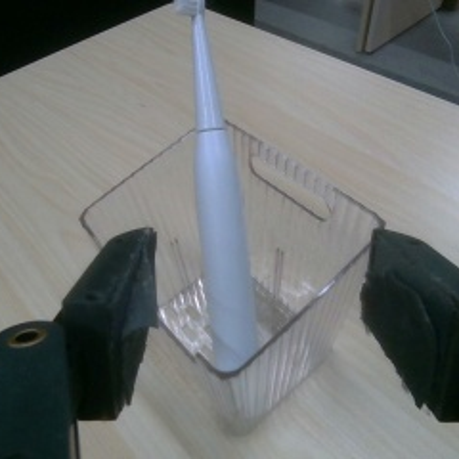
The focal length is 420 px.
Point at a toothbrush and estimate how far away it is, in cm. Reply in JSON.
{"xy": [222, 224], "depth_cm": 20.7}
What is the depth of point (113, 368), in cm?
7.0
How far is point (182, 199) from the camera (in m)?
0.24
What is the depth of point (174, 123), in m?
0.42
